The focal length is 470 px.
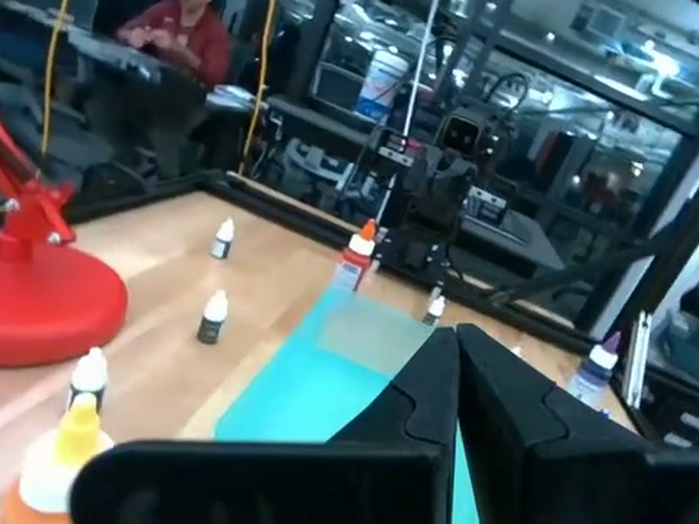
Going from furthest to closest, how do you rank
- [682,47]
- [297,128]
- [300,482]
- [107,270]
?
[682,47]
[297,128]
[107,270]
[300,482]

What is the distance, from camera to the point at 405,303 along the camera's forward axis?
0.68 metres

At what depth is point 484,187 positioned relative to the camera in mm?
569

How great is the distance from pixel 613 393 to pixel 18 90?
11.494 feet

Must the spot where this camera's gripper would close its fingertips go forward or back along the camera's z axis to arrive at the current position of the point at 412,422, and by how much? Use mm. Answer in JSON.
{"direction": "back", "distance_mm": 46}

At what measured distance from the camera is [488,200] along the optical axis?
57.5 cm

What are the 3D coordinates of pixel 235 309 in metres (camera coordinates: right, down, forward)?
(-0.115, 0.048, 0.495)

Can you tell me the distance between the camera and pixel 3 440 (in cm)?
28.1

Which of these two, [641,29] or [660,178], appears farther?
[660,178]

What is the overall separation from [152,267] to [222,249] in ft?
0.31

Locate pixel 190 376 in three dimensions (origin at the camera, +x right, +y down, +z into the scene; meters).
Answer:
(-0.124, 0.090, 0.382)

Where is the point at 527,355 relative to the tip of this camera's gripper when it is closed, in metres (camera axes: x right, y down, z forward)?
(0.241, 0.118, 0.560)

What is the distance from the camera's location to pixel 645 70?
2.49m

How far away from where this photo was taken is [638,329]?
691 millimetres

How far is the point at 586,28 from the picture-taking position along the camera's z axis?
250.8cm

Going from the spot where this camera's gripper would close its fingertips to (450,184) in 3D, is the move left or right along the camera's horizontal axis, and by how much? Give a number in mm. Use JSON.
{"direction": "right", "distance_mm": 99}

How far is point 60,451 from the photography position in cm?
16.9

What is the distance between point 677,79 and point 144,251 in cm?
298.9

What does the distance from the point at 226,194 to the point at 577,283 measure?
0.59 m

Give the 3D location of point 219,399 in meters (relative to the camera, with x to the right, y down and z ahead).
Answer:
(-0.099, 0.105, 0.370)

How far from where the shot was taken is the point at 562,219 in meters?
3.18

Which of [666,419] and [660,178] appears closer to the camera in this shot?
[666,419]

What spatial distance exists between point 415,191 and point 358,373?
9.47 inches

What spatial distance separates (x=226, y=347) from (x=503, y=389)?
0.39 meters

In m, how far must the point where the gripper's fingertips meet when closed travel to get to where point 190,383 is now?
0.31

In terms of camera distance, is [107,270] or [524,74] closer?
[107,270]

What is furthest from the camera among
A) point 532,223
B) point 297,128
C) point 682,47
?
point 682,47
